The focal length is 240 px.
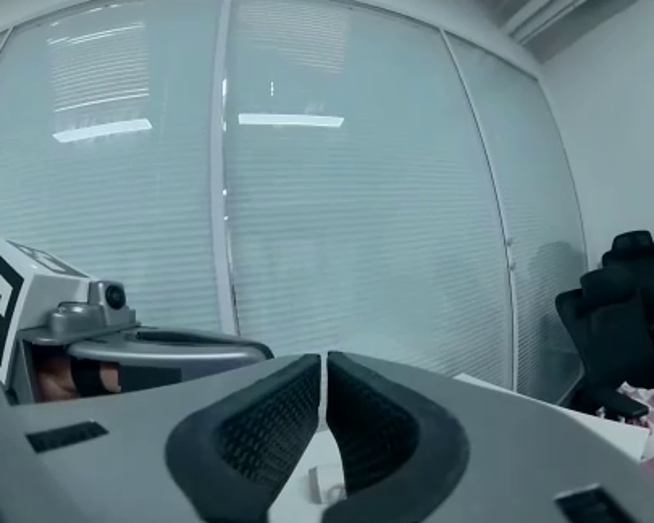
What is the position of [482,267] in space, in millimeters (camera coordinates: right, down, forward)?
(626, 35, 892)

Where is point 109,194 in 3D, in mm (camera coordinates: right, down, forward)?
(-610, -170, 528)

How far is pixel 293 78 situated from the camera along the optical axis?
689mm

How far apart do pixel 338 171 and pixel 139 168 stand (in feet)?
1.94

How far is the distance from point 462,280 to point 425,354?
0.31 metres

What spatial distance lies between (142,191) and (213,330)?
1.402ft

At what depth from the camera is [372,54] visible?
787mm

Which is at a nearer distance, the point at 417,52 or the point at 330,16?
the point at 330,16

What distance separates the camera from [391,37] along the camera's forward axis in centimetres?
82.6

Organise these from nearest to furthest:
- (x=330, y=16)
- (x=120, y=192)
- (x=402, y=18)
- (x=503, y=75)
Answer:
(x=120, y=192) < (x=330, y=16) < (x=402, y=18) < (x=503, y=75)

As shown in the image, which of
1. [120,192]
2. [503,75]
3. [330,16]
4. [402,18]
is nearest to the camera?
[120,192]

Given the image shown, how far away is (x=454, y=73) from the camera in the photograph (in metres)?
0.93

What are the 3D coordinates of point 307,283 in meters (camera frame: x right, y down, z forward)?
(-0.055, 0.062, 0.690)

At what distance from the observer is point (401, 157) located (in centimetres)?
79.6

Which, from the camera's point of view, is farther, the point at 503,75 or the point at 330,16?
the point at 503,75

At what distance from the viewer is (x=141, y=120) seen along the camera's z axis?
21.62 inches

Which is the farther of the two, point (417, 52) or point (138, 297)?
point (417, 52)

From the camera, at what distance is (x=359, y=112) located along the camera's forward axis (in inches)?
29.71

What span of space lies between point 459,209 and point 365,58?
719 millimetres

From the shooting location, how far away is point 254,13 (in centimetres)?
64.6

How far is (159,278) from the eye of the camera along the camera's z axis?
1.878 ft

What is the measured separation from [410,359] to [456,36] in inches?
67.64

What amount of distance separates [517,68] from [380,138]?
160.7 cm
